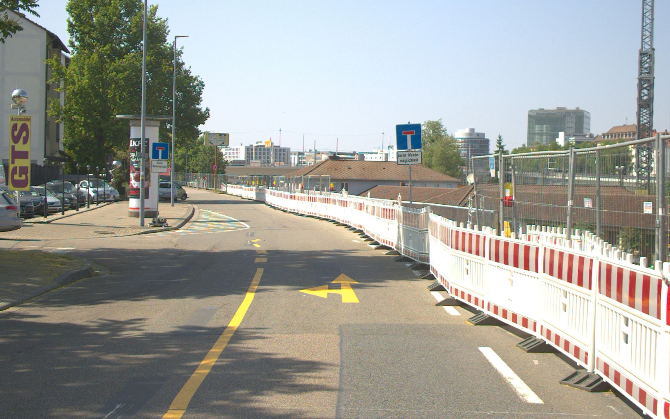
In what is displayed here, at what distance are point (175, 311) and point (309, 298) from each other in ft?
7.30

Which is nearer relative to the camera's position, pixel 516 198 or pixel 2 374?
pixel 2 374

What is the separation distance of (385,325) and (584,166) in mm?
2920

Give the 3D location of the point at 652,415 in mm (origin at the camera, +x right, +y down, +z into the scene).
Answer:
(2074, 1354, 7759)

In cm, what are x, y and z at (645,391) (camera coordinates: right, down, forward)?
(208, 123, 796)

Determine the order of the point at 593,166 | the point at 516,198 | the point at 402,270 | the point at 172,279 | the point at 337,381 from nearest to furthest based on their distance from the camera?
the point at 337,381, the point at 593,166, the point at 516,198, the point at 172,279, the point at 402,270

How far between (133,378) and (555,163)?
6045mm

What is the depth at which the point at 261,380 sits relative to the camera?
9.68 m

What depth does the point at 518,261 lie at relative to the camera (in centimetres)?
1269

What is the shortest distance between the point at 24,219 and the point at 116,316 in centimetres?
2055

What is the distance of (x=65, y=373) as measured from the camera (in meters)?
10.1

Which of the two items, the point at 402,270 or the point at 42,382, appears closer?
the point at 42,382

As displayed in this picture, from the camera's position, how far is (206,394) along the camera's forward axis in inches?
356

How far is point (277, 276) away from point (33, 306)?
542cm

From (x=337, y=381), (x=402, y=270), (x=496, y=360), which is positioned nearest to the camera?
(x=337, y=381)

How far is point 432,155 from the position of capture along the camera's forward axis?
90.2 feet

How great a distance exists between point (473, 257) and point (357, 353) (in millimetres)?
4071

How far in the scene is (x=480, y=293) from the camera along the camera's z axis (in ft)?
47.9

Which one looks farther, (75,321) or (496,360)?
(75,321)

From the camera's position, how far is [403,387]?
9.29 metres

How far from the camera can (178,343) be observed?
40.0 feet

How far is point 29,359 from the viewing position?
11.0 m

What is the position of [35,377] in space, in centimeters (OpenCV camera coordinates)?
(-245, 141, 987)
